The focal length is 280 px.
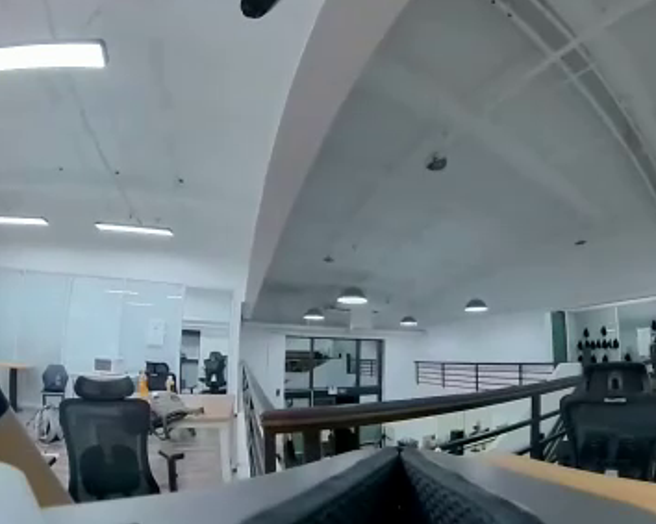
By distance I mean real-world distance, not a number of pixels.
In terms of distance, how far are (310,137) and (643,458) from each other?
213.1 cm

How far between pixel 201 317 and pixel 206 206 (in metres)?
2.032

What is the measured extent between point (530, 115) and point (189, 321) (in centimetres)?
598.0

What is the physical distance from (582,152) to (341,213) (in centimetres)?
327.6

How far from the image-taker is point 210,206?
15.252ft

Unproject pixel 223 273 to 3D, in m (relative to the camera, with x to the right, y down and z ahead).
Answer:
(-1.971, 0.176, 5.391)

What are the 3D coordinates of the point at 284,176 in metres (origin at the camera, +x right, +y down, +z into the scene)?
(-0.248, -0.471, 1.600)

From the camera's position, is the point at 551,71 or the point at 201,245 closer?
the point at 551,71

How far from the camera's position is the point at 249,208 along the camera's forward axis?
15.319 feet

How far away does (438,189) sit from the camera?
11.358 feet

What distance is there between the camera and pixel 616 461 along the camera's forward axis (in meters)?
0.618

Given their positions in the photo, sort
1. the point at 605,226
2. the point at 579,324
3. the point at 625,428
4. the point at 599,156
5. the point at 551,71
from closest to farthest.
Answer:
the point at 625,428 → the point at 551,71 → the point at 599,156 → the point at 605,226 → the point at 579,324

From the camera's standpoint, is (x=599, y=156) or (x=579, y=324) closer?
(x=599, y=156)

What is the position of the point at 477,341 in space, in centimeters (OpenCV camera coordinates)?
(329.3, 175.1, 545.5)

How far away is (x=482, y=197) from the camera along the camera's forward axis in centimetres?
342.6

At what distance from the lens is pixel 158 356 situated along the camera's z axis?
4.560m

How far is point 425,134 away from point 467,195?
1.217 meters

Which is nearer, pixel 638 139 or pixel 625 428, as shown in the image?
pixel 625 428

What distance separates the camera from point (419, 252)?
5069 millimetres

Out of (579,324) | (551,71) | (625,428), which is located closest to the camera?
(625,428)

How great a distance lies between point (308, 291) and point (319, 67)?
5714mm

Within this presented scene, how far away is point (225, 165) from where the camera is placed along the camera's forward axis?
3745 mm

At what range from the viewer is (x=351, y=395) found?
620.5 cm
